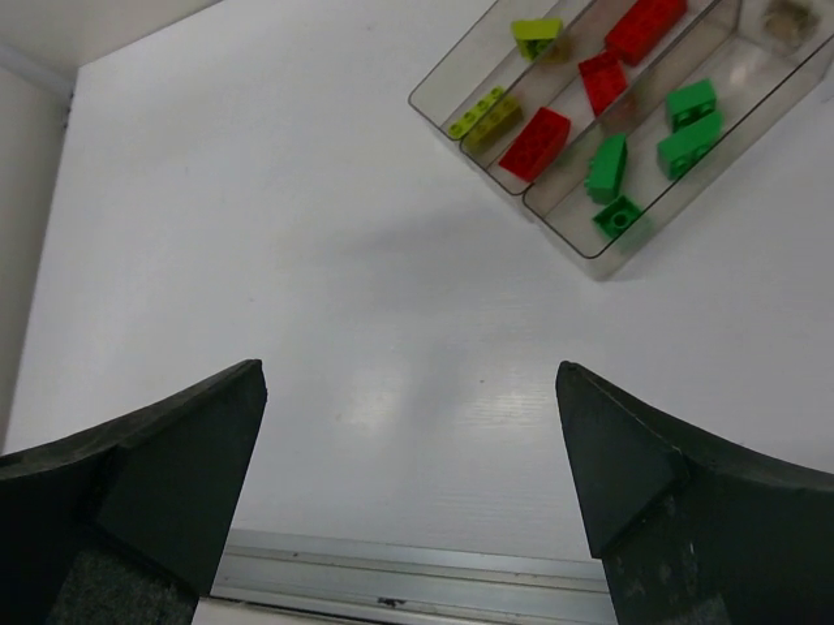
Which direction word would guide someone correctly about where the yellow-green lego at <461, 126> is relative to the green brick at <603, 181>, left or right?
left
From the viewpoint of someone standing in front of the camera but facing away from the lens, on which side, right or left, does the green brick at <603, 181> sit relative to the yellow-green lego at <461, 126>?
right
